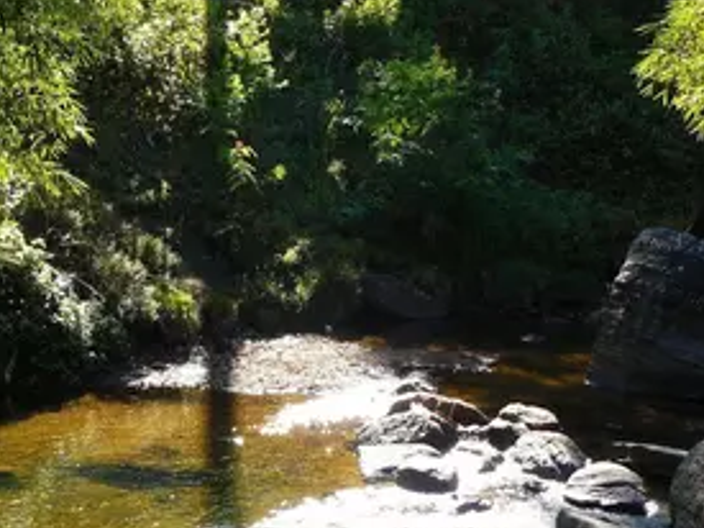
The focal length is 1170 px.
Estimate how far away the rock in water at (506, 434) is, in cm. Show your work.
Edges: (494, 448), (520, 423)
True span ~ 27.9 cm
Span in the image = sqrt((520 - 494)**2 + (448 - 423)**2) = 36 px
Distance = focal length * true span / span in the image = 1170 * 27.9 / 36 = 906.8 cm
